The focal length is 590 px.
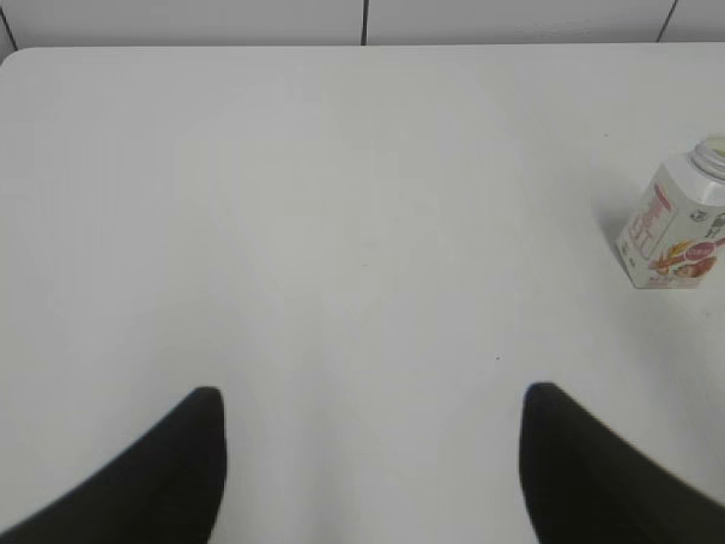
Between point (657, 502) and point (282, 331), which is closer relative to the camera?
point (657, 502)

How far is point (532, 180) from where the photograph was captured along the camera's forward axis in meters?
0.479

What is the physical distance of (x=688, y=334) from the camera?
38.1 cm

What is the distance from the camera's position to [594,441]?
87mm

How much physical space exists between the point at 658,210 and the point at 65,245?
0.396 metres

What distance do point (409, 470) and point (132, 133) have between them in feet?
1.186

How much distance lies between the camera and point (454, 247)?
0.424 meters

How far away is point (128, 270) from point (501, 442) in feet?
0.856

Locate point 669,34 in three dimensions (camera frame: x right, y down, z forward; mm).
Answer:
(333, -259, 638)

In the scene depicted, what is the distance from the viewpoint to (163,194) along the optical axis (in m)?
0.448

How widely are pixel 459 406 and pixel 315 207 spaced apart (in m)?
0.189

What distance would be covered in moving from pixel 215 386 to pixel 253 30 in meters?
0.407

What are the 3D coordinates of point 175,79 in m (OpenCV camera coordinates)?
(-0.177, -0.182, 0.556)

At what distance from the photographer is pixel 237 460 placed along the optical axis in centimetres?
31.2

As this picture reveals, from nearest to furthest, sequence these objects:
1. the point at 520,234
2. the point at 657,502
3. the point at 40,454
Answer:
the point at 657,502
the point at 40,454
the point at 520,234

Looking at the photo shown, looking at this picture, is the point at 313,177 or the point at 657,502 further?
the point at 313,177

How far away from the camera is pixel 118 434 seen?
31.9 centimetres

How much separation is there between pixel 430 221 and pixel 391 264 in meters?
0.056

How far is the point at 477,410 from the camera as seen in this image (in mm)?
337

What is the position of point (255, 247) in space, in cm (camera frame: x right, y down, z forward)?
(-7.5, -1.7, 41.5)

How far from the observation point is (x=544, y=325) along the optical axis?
38.0cm

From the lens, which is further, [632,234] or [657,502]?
[632,234]

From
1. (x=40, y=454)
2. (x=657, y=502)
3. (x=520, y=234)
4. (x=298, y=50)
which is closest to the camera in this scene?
(x=657, y=502)
